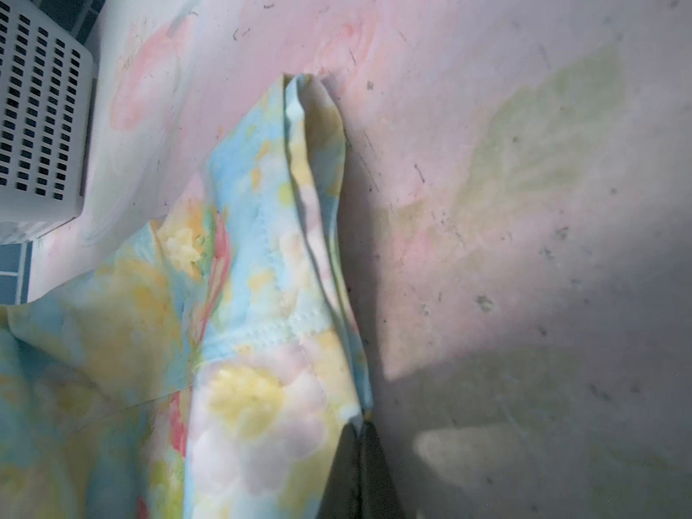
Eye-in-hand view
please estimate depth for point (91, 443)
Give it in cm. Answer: Point (91, 443) sits about 15.2 cm away.
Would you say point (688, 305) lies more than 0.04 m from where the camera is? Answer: Yes.
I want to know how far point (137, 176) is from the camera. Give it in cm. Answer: I'd estimate 26.0 cm.
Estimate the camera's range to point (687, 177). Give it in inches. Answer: Roughly 2.4 in from the viewpoint.
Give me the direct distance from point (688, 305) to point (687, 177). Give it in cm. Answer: Estimated: 2.6 cm.
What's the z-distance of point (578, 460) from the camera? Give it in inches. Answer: Around 2.6 in.
